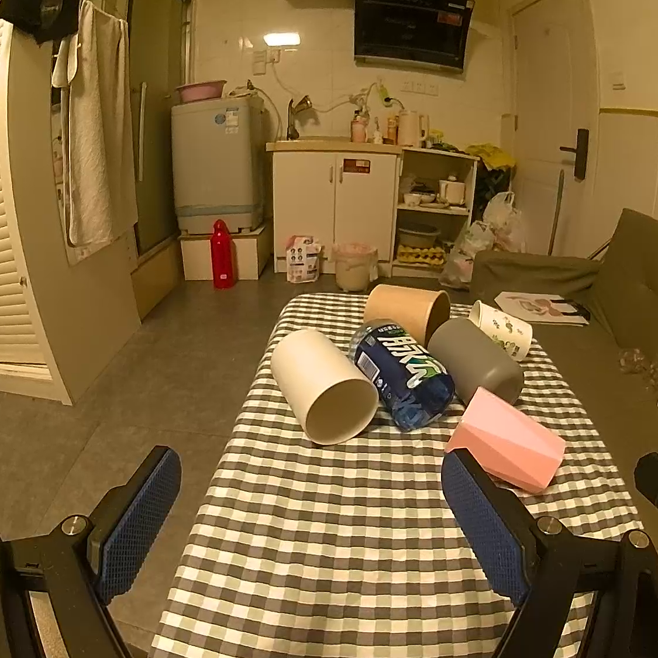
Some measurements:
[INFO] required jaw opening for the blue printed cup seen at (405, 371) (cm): 5.9
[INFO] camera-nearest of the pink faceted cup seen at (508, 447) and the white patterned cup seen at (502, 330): pink faceted cup
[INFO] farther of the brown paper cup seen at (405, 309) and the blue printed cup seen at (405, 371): brown paper cup
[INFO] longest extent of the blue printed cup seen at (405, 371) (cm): 11.1
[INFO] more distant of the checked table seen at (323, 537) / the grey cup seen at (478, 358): grey cup
